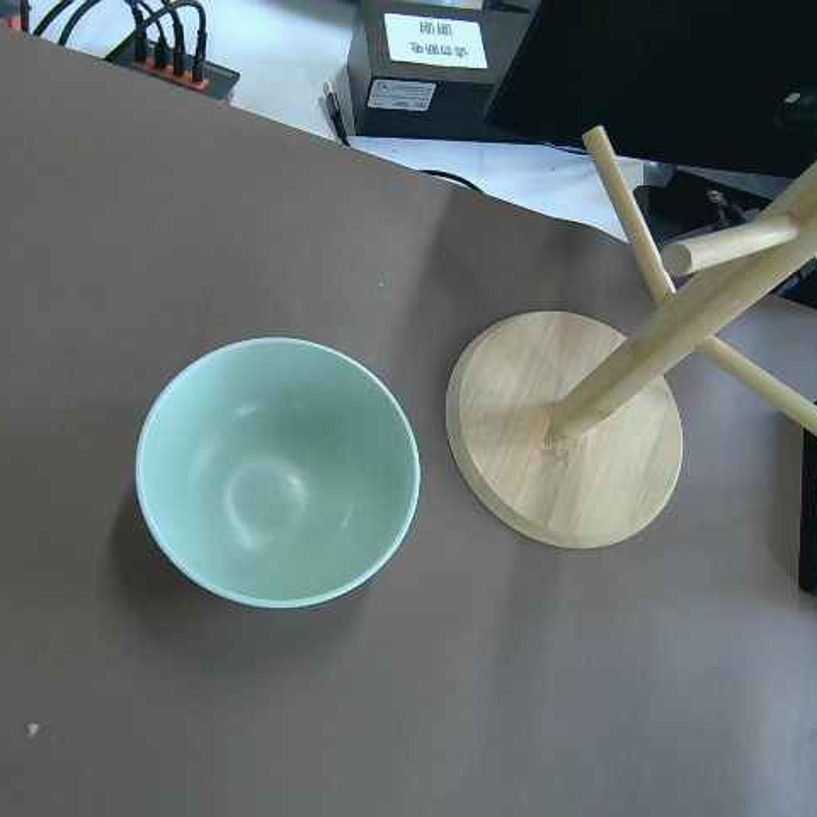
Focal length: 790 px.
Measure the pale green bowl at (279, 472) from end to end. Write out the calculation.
Actual size ~ 13.3 cm
Edge pixels: (137, 473), (419, 473)
Apparent size = 419 - 137 = 282 px
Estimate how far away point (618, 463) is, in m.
0.467
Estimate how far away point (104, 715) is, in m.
0.370
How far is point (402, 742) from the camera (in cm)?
39.4
